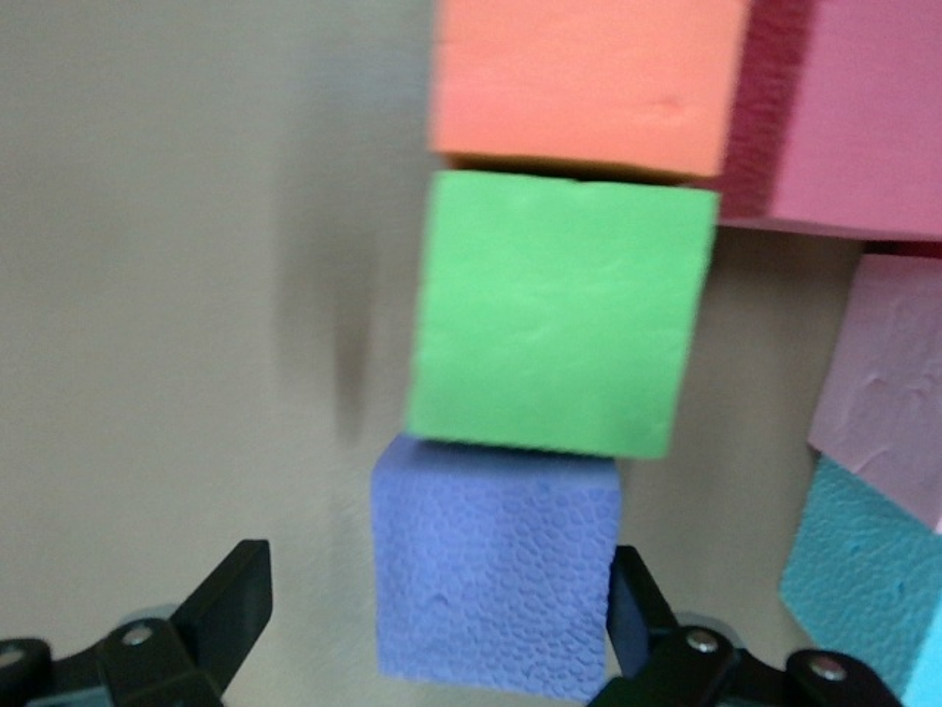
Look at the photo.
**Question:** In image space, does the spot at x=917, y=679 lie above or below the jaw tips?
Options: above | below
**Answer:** below

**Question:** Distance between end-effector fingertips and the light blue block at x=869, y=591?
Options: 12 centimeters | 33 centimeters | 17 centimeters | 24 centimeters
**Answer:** 12 centimeters

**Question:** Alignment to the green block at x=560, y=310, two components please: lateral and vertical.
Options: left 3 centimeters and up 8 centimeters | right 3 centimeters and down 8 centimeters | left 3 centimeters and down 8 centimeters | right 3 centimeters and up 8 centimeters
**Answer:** right 3 centimeters and up 8 centimeters

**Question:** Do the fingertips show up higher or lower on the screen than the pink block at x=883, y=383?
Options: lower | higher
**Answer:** lower

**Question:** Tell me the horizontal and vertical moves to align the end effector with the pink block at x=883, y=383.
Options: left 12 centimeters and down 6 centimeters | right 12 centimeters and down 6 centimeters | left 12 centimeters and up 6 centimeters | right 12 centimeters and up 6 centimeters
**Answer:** right 12 centimeters and up 6 centimeters

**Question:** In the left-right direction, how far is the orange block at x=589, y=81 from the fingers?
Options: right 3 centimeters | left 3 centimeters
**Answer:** right 3 centimeters

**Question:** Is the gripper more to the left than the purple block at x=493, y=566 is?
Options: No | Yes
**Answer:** Yes

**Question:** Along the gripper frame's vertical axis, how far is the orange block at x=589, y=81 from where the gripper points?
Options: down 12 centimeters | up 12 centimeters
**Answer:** up 12 centimeters

